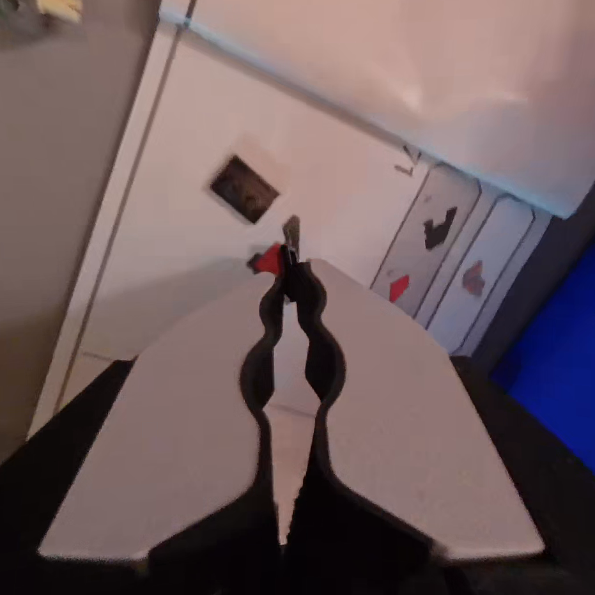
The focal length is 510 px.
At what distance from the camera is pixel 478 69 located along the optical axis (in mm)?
143

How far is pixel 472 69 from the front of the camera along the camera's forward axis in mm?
143

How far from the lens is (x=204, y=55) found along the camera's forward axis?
0.132 metres

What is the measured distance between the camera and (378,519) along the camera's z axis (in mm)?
66

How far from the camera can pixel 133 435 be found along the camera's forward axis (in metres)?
0.079
